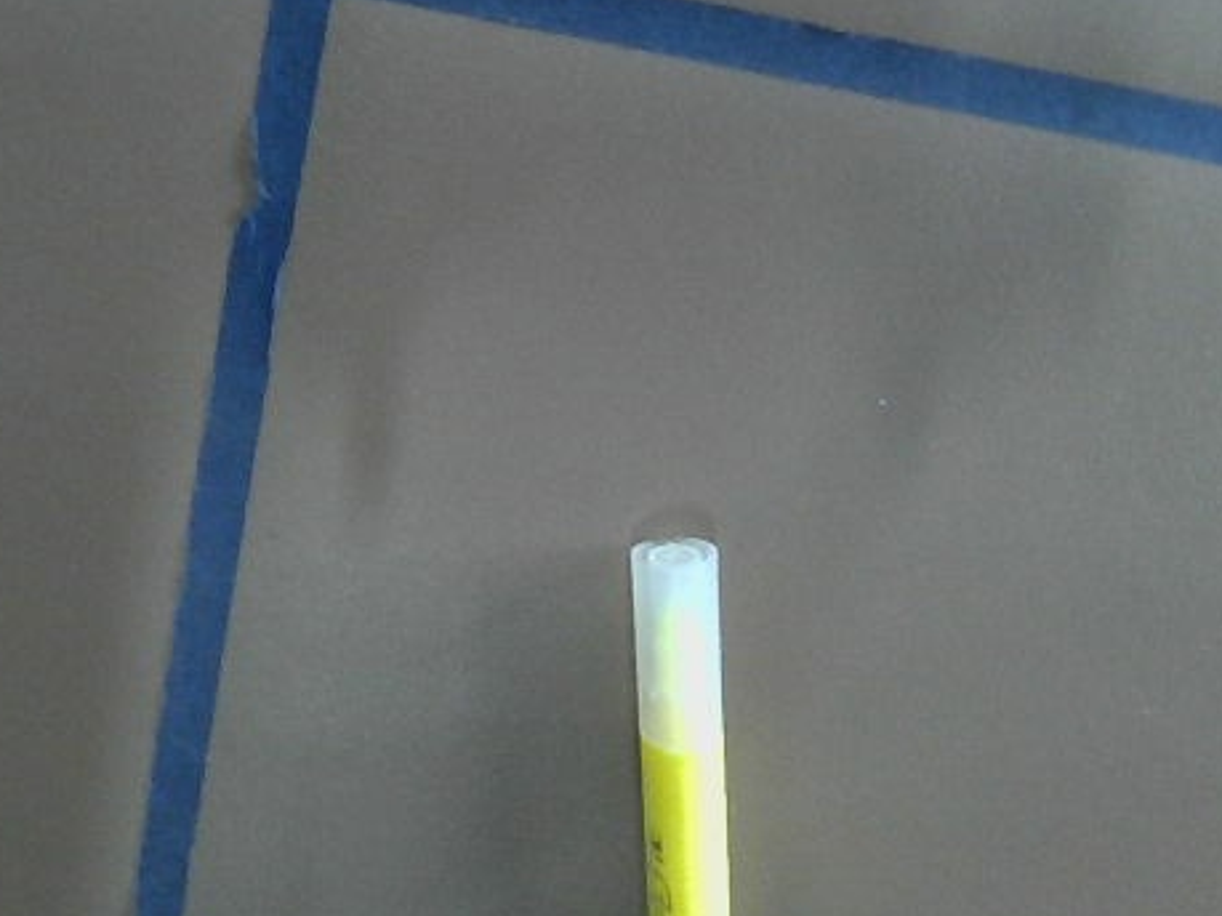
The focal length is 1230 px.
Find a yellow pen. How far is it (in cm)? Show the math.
Pixel: (677, 576)
Endpoints: (641, 766), (724, 763)
Size in pixels = sqrt((724 - 641)^2 + (766 - 763)^2) = 83 px
Actual size: about 1.5 cm
Depth = focal length * actual size / size in pixels = 1230 * 1.5 / 83 = 22.2 cm
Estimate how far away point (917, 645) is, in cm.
23.6
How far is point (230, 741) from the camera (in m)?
0.23
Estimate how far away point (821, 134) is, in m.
0.22
